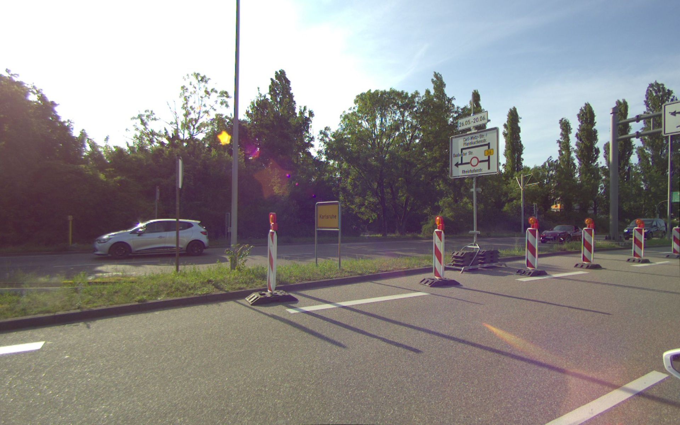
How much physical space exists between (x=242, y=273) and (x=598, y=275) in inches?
341

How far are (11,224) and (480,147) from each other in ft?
67.3

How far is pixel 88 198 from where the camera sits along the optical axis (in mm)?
17048

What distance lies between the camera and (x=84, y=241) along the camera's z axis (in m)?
17.8

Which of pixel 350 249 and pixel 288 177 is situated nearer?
pixel 350 249

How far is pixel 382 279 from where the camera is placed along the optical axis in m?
7.96

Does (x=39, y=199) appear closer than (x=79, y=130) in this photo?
Yes

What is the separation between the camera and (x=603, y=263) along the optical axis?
10.8 metres

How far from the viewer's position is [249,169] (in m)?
23.4

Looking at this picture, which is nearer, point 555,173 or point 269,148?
point 269,148

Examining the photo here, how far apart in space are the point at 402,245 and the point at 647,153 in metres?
81.9

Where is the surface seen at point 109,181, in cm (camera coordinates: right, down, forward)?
(-1270, -179, 1902)

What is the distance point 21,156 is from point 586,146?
8739 centimetres

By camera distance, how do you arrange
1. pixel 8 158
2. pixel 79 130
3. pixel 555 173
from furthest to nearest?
pixel 555 173
pixel 79 130
pixel 8 158

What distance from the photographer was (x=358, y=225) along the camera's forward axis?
112ft

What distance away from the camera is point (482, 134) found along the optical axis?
10069 mm

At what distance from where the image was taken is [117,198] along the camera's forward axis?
18.6 metres

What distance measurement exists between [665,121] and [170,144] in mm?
28755

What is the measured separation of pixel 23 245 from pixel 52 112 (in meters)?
11.6

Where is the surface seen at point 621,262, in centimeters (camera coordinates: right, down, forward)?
(894, 147, 1118)

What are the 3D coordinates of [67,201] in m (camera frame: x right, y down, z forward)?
(-13.21, -0.61, 16.76)

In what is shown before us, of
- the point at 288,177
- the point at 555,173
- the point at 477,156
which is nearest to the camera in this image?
the point at 477,156

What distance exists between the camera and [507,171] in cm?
6776
